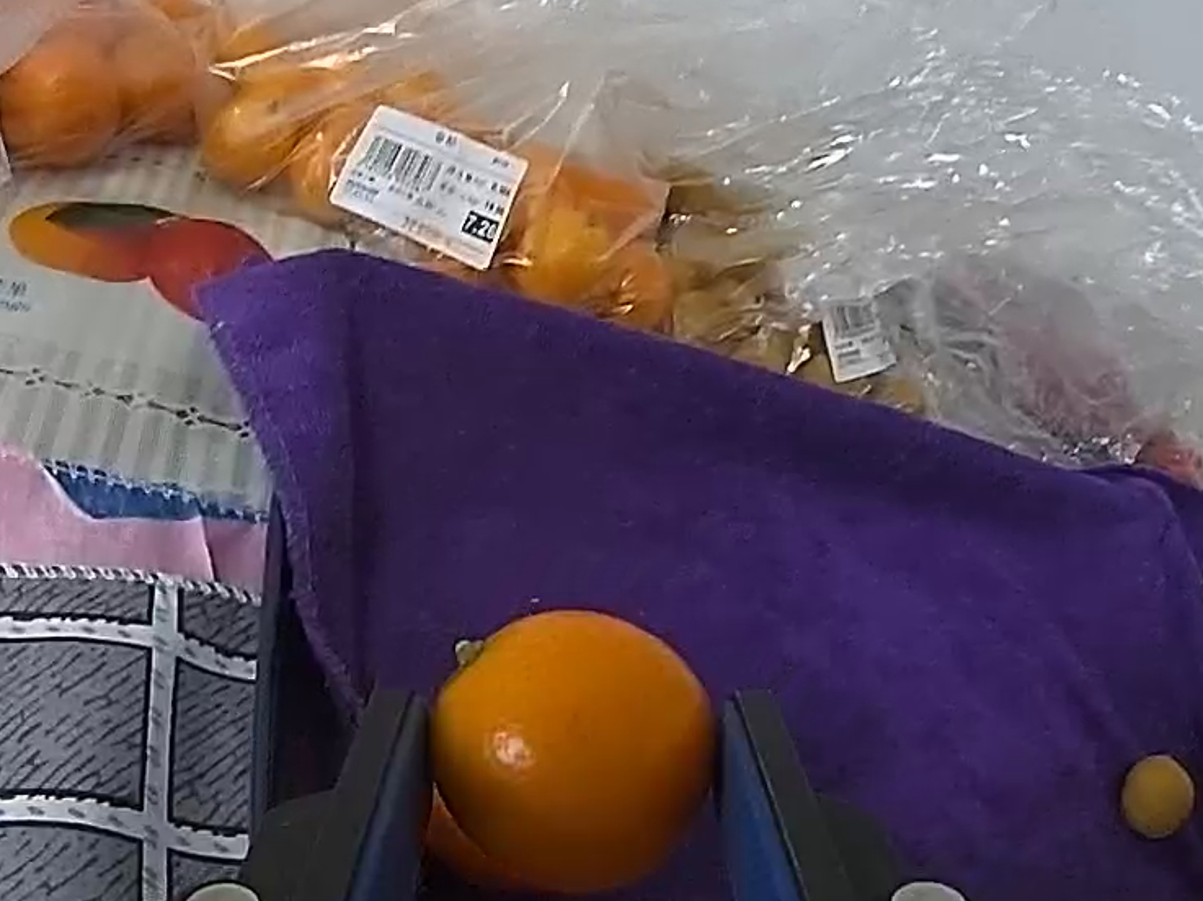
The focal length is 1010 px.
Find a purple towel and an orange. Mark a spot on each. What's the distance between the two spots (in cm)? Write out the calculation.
Purple towel: pixel (753, 506), depth ≈ 28.7 cm
Orange: pixel (573, 746), depth ≈ 10.6 cm
Difference across the image ≈ 5.6 cm
Depth difference = 28.7 - 10.6 = 18.1 cm
Straight-line distance = √(difference across the image² + depth difference²) = √(5.6² + 18.1²) = 18.9 cm
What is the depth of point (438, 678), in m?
0.20
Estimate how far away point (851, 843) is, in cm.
8.7
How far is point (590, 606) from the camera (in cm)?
23.4
